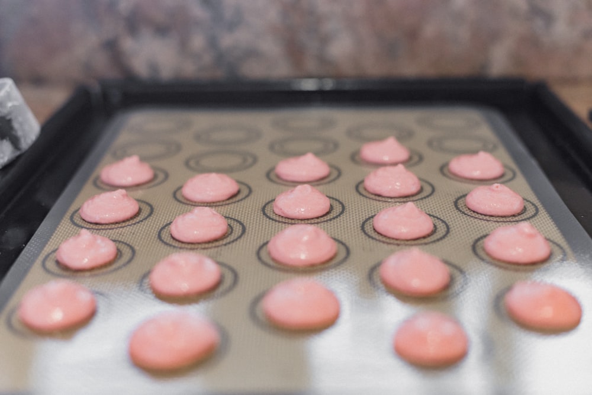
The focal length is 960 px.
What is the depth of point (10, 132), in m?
0.53
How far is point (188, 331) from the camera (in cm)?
40.0
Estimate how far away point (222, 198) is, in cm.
53.1
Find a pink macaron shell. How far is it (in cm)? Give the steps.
Position in the image: (173, 341)
Edge pixels: (128, 349), (218, 331)
Size in the image = sqrt((218 - 128)^2 + (349 - 331)^2) = 92 px
Actual size ≈ 3.8 cm
Distance from the camera = focal length * actual size / size in the image = 960 * 3.8 / 92 = 39.7 cm
